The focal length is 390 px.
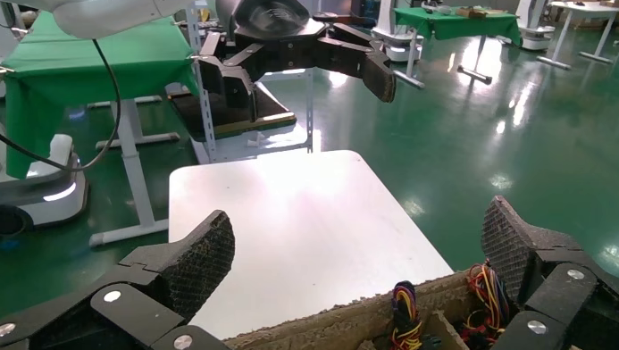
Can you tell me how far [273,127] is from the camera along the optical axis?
1887 mm

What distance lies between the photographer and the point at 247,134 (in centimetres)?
181.0

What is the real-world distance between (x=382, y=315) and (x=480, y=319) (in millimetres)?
128

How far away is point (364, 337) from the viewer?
416 mm

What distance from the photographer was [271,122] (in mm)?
1873

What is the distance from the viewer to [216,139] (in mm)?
1719

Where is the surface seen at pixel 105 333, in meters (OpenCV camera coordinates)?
(-0.045, 0.035, 0.087)

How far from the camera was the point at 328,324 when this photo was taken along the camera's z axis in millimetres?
394

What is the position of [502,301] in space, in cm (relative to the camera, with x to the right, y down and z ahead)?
(20.1, 13.2, 39.1)

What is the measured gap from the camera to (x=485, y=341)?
40.7 centimetres

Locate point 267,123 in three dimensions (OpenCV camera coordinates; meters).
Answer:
(-0.196, -0.241, 1.856)

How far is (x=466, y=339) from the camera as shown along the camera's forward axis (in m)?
0.42

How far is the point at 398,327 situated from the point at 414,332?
0.65 inches

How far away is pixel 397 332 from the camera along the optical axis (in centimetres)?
39.3
